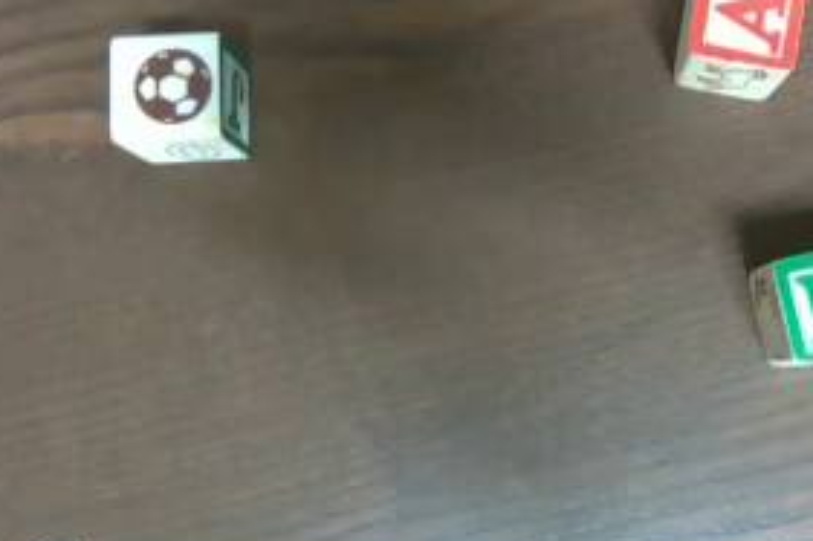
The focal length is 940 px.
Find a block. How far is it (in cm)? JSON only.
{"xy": [745, 10], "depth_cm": 26.0}
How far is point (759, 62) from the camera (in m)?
0.259
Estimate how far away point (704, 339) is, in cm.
28.0
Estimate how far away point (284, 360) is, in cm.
27.8
